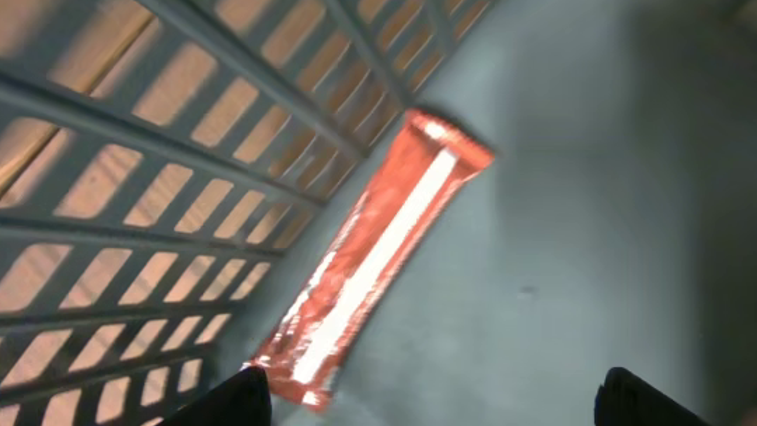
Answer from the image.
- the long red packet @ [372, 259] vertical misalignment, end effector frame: Down by 5.2cm.
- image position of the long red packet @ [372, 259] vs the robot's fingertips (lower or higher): Higher.
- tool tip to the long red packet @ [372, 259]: 16.1cm.
